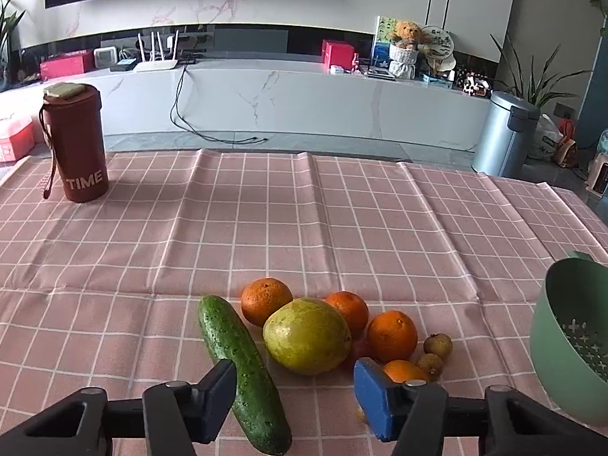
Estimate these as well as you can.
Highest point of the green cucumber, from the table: 3.5cm
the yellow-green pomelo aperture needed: 6.2cm
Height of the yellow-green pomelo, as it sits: 6.0cm
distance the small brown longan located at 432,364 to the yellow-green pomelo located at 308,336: 11.4cm
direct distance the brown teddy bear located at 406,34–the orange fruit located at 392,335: 180.7cm
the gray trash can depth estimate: 140.9cm
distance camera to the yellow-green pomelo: 28.6cm
